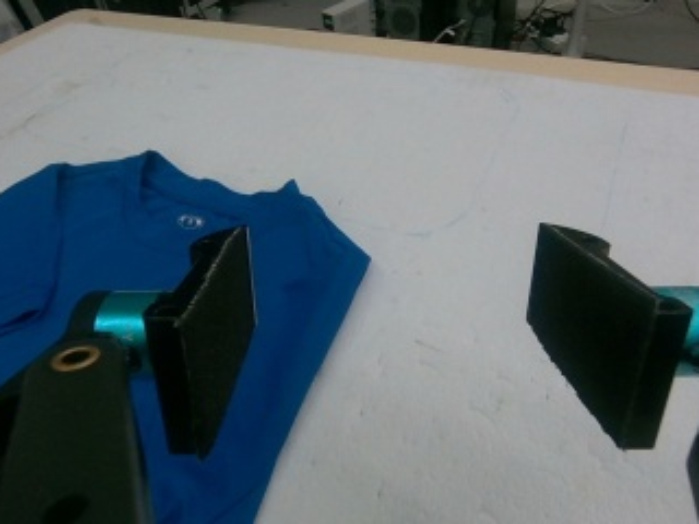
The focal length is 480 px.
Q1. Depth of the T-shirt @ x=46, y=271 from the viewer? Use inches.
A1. The camera is separated from the T-shirt @ x=46, y=271 by 11.1 in.

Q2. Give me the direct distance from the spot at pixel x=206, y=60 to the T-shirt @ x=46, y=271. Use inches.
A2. In the real scene, the spot at pixel x=206, y=60 and the T-shirt @ x=46, y=271 are separated by 11.3 in, point to point.

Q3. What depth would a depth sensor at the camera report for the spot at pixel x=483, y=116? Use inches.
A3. In this image, the depth of the spot at pixel x=483, y=116 is roughly 13.6 in.

